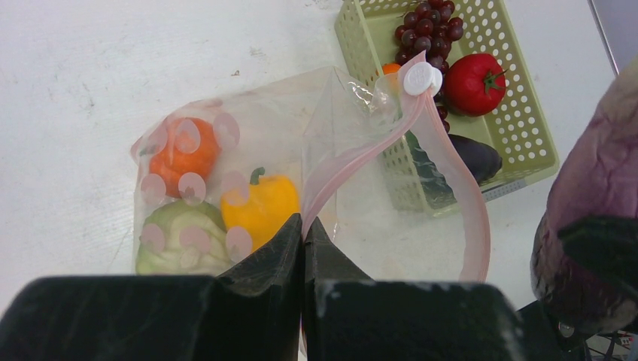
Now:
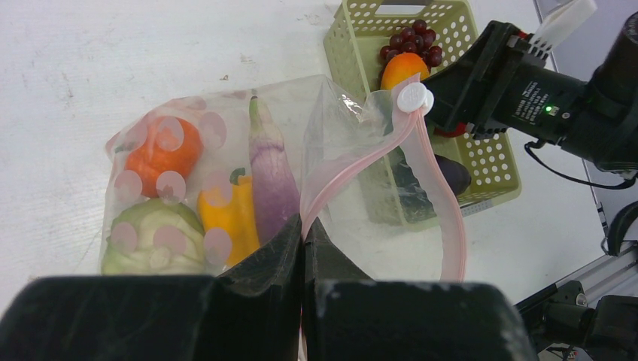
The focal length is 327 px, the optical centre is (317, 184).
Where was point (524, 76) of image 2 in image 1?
moved
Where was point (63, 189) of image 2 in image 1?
[92, 193]
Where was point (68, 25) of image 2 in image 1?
[85, 37]
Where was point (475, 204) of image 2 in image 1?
[507, 185]
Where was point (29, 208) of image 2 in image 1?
[64, 214]
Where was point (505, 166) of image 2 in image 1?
[539, 141]
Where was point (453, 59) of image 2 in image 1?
[476, 29]
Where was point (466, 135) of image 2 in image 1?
[495, 111]
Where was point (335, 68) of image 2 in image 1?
[348, 53]
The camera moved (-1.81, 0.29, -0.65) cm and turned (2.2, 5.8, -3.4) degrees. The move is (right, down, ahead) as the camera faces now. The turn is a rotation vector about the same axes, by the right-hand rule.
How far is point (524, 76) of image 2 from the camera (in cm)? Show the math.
Same point in image 1: it moved, so can't triangulate
Depth ≈ 27.5 cm
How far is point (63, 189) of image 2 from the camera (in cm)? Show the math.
Same point in image 1: (92, 193)
Lens distortion: small
With the camera's turn undone = (92, 193) rotated by (-2.2, -5.8, 3.4) degrees = (39, 191)
Disparity in x = 39 - 63 = -24 px
Pixels from centre = 39 - 317 = -278 px
Depth = (focal length * move right - pixels from centre * move ahead) / disparity = (327 * (-1.81) - (-278) * (-0.65)) / (-24) = (-591.87 - 180.7) / (-24) = -772.57 / (-24) = 32.2 cm
